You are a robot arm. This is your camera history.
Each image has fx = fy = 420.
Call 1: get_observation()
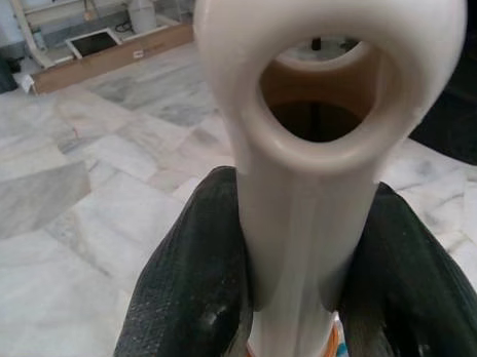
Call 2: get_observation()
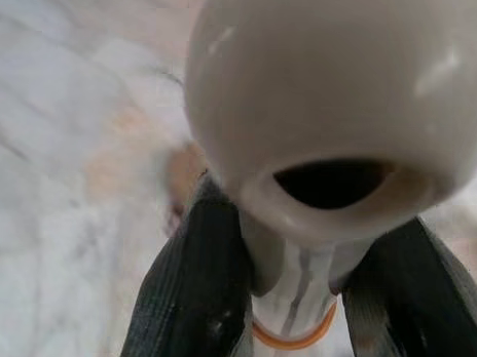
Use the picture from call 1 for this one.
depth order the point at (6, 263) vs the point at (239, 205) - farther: point at (6, 263)
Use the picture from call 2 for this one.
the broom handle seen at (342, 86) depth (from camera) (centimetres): 6
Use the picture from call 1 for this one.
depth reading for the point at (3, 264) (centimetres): 114
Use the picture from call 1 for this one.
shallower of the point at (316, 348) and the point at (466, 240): point at (316, 348)
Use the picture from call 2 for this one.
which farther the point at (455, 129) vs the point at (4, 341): point at (4, 341)
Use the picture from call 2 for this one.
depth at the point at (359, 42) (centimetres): 6
